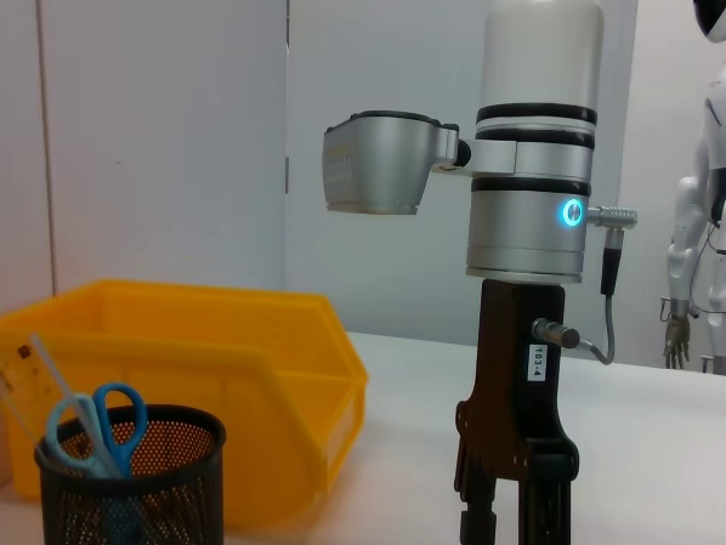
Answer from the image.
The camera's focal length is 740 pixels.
The estimated depth of pixel (158, 63) from the camera is 63.2 centimetres.
Along the optical axis, pixel (434, 28) is offset behind pixel (585, 407) by 18.9 centimetres.
The camera sees pixel (191, 272) at a depth of 70.9 centimetres.
The z-distance from the camera to pixel (663, 222) is 246.6 centimetres.
In this image, the depth of pixel (596, 540) is roughly 45.0 centimetres.
